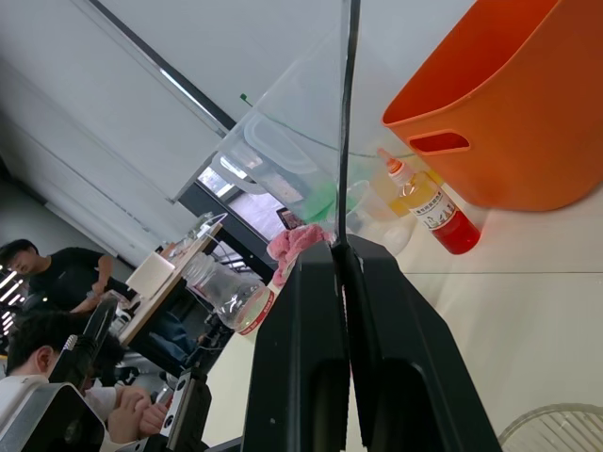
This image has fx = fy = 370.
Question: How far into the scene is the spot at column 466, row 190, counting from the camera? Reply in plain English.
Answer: Somewhere near 394mm.

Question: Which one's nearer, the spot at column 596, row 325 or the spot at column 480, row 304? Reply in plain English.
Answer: Closer: the spot at column 596, row 325

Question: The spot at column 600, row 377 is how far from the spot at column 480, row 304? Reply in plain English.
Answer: That's roughly 117mm.

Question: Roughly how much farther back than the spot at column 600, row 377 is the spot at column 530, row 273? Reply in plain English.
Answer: Roughly 97mm farther from the camera.

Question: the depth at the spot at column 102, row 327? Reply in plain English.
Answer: Somewhere near 210mm.

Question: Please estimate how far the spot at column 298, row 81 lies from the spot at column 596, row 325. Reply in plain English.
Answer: Just about 420mm.

